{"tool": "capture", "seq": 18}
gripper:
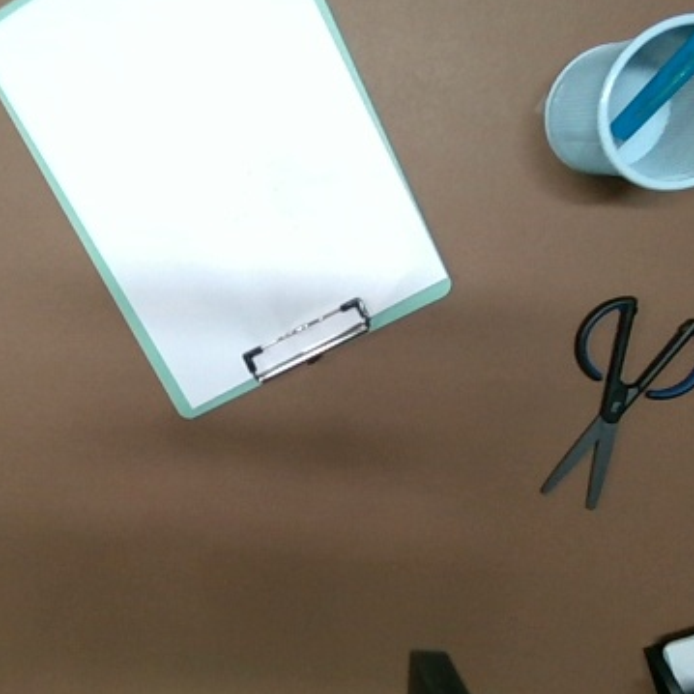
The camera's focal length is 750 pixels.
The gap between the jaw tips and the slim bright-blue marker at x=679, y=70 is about 42.0 centimetres.
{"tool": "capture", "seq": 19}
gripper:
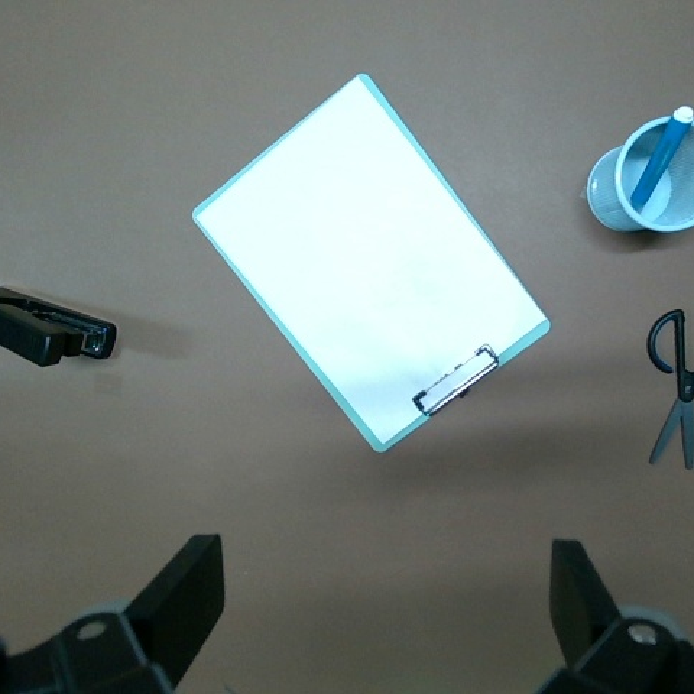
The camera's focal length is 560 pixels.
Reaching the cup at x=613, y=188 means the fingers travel 16.6 centimetres right, 15.7 centimetres up and 31.2 centimetres forward.
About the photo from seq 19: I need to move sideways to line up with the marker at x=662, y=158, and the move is 20.5 centimetres right.
